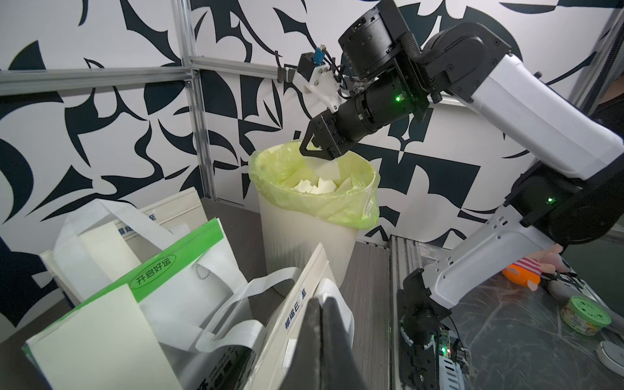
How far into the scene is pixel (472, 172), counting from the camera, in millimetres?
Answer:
Depth: 616 mm.
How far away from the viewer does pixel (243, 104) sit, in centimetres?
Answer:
71.8 cm.
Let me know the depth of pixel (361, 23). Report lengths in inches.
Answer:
It's roughly 9.4 in from the lens.
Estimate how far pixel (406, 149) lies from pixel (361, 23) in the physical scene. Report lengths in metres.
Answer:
My estimate is 0.455 m.
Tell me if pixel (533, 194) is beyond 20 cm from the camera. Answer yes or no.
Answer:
yes
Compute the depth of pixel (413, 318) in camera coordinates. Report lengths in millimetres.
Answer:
Roughly 447 mm from the viewpoint.
